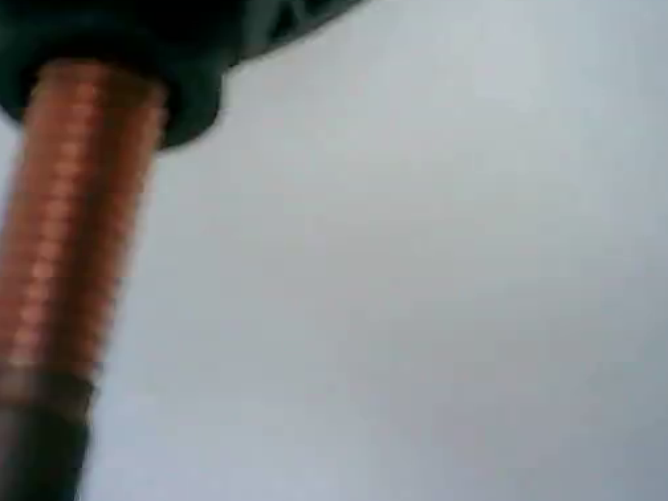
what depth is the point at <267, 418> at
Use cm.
~23.0 centimeters
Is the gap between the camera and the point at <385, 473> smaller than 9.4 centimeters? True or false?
False
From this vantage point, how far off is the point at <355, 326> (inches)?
~10.1 inches
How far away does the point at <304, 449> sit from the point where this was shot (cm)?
~22.3 centimeters
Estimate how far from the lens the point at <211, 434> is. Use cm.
~22.5 centimeters
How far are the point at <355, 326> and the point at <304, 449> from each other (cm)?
~5.6 centimeters
